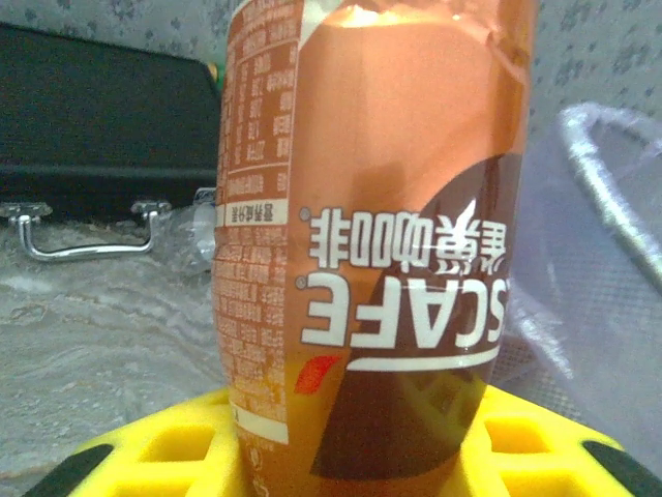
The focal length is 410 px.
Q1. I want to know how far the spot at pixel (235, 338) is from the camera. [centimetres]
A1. The spot at pixel (235, 338) sits about 6.2 centimetres away.

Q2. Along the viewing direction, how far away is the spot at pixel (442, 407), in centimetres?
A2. The depth is 5.6 centimetres.

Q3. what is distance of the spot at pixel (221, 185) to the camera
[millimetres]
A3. 68 millimetres.

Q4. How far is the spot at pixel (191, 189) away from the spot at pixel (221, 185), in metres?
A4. 0.337 metres

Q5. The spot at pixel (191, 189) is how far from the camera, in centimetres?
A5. Approximately 38.1 centimetres.

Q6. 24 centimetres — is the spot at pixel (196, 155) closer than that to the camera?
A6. no

